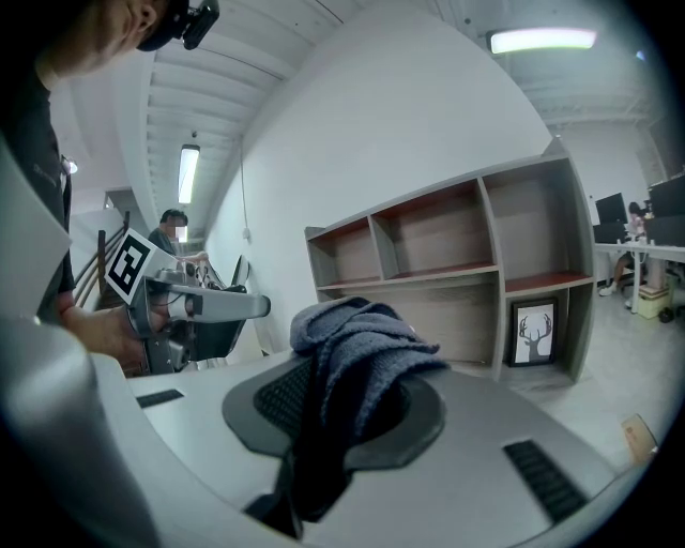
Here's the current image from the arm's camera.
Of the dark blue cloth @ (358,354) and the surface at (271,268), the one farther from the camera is the surface at (271,268).
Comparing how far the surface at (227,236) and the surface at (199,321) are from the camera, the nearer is the surface at (199,321).
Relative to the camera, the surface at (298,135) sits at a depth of 0.839 metres.
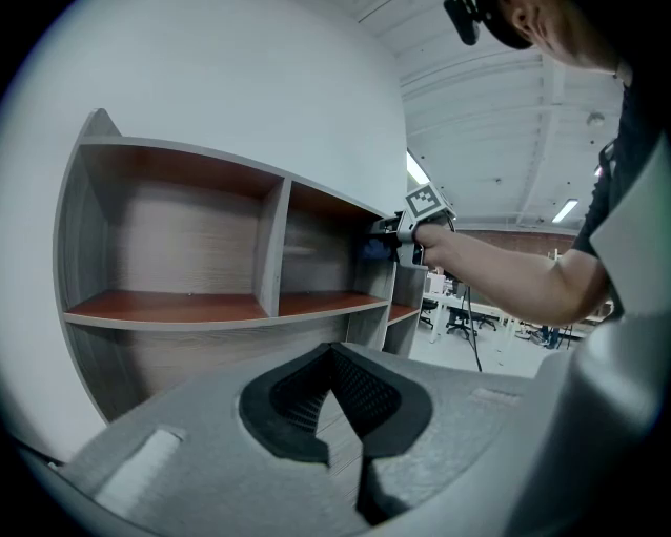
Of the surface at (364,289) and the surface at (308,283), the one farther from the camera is the surface at (364,289).
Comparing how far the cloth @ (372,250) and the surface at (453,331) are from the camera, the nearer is the cloth @ (372,250).
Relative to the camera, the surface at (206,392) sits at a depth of 0.252 metres.
